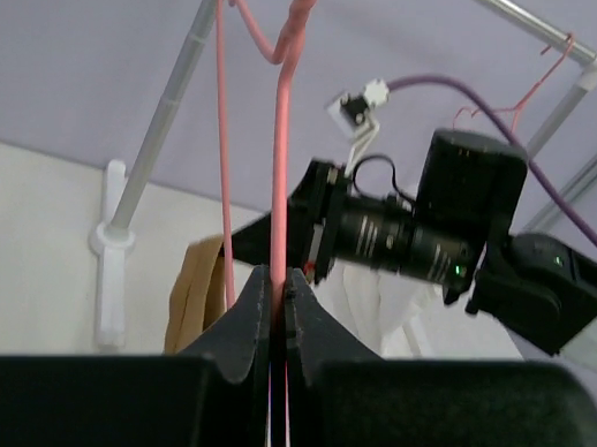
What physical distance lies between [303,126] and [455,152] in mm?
511

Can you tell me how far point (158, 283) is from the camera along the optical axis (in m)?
0.644

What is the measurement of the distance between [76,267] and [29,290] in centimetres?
6.9

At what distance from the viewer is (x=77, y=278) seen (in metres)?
0.588

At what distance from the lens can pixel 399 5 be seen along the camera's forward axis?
0.679 m

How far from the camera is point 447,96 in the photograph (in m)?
0.802

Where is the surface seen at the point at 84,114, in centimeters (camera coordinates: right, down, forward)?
(-34.1, -17.4, 70.4)

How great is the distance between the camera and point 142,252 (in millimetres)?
675

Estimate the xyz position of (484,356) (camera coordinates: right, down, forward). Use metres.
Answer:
(0.361, 0.258, 0.873)

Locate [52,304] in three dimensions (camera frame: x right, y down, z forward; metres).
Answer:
(-0.303, 0.100, 0.542)

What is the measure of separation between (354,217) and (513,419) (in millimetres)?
317

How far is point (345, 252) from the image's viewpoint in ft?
1.160

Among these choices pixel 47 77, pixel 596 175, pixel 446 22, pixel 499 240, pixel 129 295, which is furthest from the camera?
pixel 596 175

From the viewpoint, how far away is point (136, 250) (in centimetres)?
67.4

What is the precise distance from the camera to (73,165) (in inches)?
29.43

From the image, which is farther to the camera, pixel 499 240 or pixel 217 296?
pixel 217 296

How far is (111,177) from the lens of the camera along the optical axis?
0.735m

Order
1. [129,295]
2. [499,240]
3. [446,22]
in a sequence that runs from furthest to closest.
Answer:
[446,22] → [129,295] → [499,240]

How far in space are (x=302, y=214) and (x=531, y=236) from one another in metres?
0.175

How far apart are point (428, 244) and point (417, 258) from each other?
0.013m

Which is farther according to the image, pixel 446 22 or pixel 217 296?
pixel 446 22

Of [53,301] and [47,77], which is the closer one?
[53,301]

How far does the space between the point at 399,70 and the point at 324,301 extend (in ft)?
2.343
